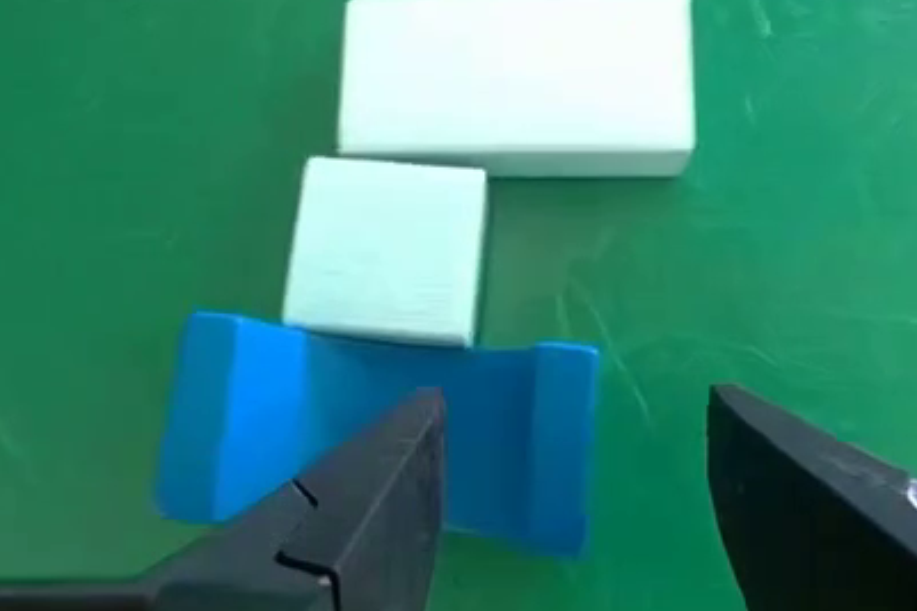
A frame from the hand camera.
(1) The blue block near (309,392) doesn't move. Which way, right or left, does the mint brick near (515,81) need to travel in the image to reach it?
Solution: left
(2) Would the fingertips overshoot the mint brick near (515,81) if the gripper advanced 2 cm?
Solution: No.
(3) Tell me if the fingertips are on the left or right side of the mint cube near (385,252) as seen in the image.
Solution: right
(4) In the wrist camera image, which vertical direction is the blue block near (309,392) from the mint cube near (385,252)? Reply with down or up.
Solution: down
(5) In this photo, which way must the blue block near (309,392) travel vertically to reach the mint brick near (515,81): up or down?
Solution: up
